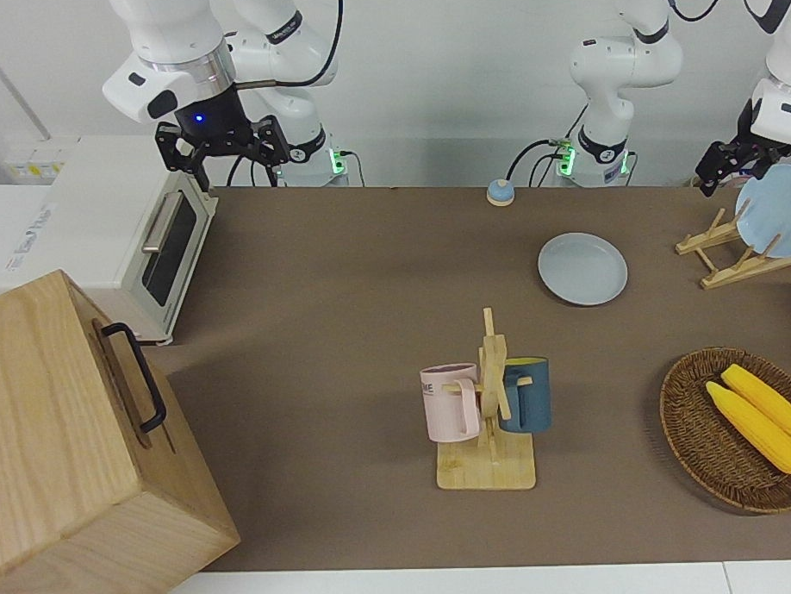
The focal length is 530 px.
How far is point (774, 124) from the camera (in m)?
0.621
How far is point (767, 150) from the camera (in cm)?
74.0
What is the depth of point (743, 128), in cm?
70.9
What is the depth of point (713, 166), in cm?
74.0
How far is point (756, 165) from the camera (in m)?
0.816
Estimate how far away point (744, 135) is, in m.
0.710
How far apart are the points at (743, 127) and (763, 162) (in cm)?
12.5
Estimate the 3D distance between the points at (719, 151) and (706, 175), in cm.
4.6
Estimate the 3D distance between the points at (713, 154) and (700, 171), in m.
0.038
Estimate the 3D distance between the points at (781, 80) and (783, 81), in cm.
0.2
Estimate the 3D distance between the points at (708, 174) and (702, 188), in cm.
5.6
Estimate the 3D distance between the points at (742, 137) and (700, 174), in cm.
7.4
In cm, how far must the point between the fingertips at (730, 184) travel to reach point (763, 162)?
5.4
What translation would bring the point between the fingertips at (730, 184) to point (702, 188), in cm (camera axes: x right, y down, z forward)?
-5.2, 1.0, -1.9
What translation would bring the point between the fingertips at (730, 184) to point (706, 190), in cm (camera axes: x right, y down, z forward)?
-4.8, 1.5, -2.5
